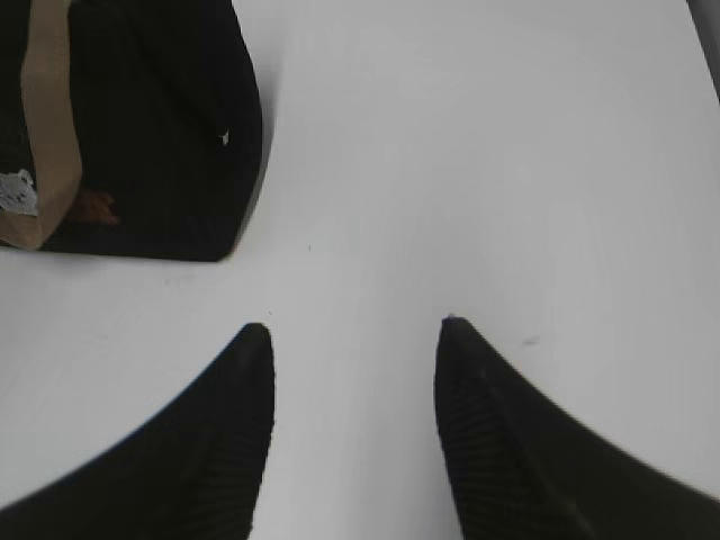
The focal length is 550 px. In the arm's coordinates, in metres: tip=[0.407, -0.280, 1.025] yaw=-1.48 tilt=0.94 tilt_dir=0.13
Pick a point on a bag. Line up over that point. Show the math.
Bag: at (131, 115)
Going straight down, the gripper lands at: (372, 489)
Error right in the picture ≈ -0.127 m
Error up in the picture ≈ 0.179 m
Picture right, in the arm's axes = (cos(yaw), sin(yaw)) = (cos(-1.48), sin(-1.48)) = (0.091, -0.996)
Picture up, in the arm's axes = (-sin(yaw), cos(yaw)) = (0.996, 0.091)
Move = error right × picture right + error up × picture up = -0.127 × (0.091, -0.996) + 0.179 × (0.996, 0.091) = (0.167, 0.143) m
Target = tip + move = (0.407, -0.280) + (0.167, 0.143) = (0.574, -0.137) m
Length of the move = √(0.167² + 0.143²) = 0.220 m
Lined up before moving (within 0.02 m)? 0.220 ≥ 0.02, so no
